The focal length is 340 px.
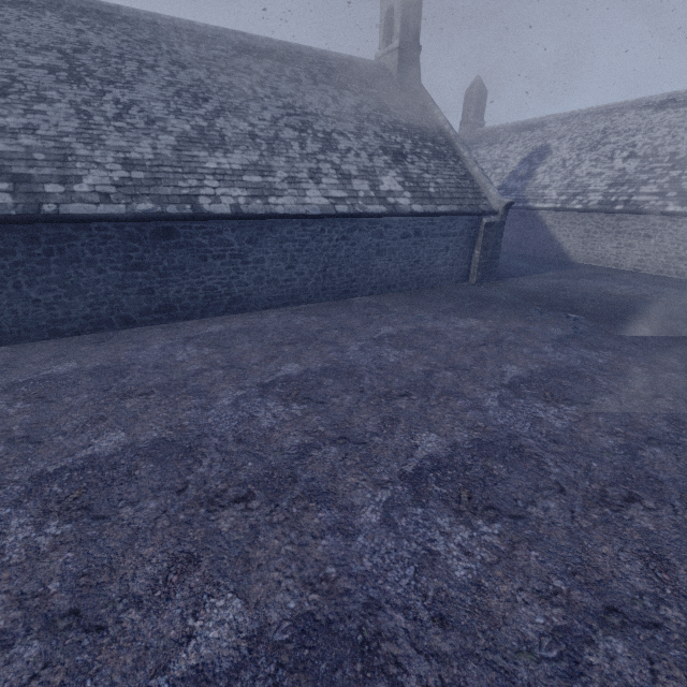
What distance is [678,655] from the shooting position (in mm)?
2750

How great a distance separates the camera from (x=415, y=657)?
8.91 ft

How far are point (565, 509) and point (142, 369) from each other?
24.8 ft

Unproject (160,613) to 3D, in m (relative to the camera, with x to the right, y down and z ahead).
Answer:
(-1.59, 2.34, 2.98)

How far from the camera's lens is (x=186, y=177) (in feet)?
30.5

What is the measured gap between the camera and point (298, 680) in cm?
258

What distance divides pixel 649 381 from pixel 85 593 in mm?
9428

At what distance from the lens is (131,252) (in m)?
8.66

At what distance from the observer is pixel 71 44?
399 inches

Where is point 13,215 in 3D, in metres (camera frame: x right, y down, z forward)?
(-6.99, -2.71, 7.27)

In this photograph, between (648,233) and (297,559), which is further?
(648,233)

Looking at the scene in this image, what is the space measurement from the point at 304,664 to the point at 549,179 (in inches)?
1053

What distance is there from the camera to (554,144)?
23547 millimetres

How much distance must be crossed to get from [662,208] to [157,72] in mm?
21633

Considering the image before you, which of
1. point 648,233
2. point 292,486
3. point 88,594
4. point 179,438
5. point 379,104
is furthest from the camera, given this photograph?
point 648,233

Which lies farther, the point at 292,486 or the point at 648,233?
the point at 648,233

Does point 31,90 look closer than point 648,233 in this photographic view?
Yes

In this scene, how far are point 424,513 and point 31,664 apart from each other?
11.9ft

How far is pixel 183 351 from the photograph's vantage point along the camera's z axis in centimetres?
795

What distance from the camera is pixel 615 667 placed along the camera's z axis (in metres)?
2.68

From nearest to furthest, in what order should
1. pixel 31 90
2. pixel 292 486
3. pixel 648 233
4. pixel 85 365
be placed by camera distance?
pixel 292 486 → pixel 85 365 → pixel 31 90 → pixel 648 233

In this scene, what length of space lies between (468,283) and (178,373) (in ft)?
39.1

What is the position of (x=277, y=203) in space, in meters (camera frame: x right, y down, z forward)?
(-1.93, -4.09, 10.02)
